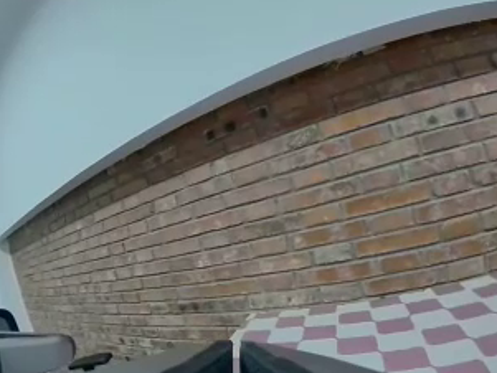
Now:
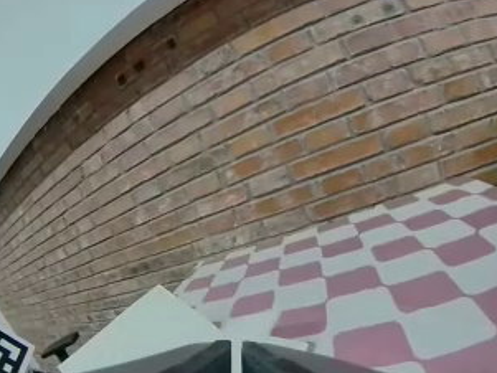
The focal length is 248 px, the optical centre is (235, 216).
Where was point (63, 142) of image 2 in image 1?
[140, 176]
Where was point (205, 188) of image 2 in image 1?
[272, 249]
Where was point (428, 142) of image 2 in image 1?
[479, 238]
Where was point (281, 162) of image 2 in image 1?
[347, 238]
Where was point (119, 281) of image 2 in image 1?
[164, 314]
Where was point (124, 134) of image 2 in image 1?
[204, 184]
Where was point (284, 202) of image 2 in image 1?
[343, 274]
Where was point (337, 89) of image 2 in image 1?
[407, 182]
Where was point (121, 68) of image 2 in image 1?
[211, 124]
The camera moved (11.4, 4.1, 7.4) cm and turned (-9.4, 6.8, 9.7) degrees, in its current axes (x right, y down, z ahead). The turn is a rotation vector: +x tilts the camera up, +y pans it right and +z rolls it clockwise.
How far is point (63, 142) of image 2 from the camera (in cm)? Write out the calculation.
Match in image 1: (140, 176)
Lens distortion: too large to triangulate
Estimated depth ≈ 81.4 cm
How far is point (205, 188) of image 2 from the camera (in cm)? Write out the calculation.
Match in image 1: (272, 249)
Lens distortion: small
Corrected for the turn = (272, 249) rotated by (9.4, -6.8, -9.7) degrees = (244, 204)
Disparity in x = 244 − 205 = 39 px
Pixels from centre = 244 − 235 = 9 px
Depth = (focal length × move right − pixels from centre × move ahead) / disparity = (248 × 11.4 − 9 × 7.4) / 39 = (2827.2 − 66.6) / 39 = 2760.6 / 39 = 70.8 cm
